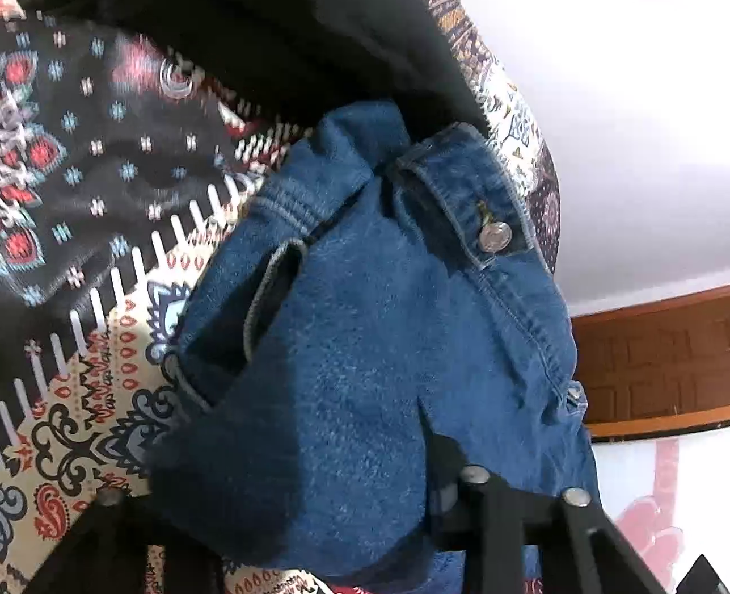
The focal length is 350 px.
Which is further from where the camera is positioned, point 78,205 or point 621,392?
point 621,392

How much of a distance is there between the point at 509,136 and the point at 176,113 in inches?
19.69

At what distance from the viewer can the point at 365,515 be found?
2.66 inches

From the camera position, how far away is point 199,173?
128mm

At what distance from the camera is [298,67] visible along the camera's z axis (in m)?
0.128

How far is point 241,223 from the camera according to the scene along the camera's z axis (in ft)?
0.419

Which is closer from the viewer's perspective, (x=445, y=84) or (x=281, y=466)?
(x=281, y=466)

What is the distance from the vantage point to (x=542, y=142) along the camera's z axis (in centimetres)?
58.1

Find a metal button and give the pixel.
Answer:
(493, 237)

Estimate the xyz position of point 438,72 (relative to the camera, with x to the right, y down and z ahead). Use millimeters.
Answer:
(34, -99, 129)

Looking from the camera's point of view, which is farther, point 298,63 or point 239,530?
point 298,63

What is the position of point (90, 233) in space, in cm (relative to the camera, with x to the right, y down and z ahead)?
(-9.2, -2.4, 9.0)

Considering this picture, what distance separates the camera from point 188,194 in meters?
0.122

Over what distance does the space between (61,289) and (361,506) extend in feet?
0.358

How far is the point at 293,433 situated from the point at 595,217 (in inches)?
74.05

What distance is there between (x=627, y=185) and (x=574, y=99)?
510 millimetres

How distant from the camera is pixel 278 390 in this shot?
0.251ft

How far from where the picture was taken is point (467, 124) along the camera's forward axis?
148 mm
